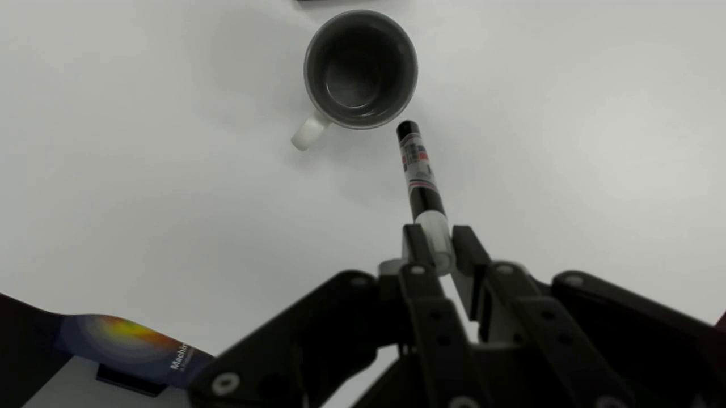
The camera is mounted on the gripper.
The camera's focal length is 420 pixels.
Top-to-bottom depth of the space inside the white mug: 12 cm
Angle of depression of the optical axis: 75°
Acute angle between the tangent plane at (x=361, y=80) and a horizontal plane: 2°
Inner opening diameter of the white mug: 7 cm
